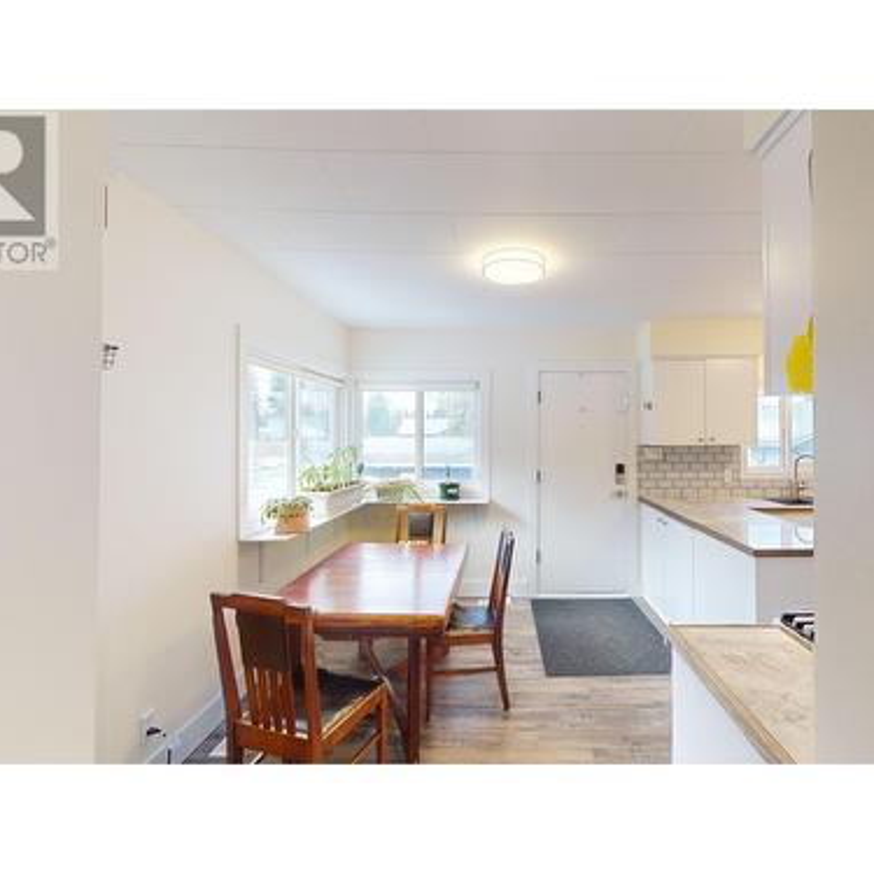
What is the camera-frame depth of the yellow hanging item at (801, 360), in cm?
88.0
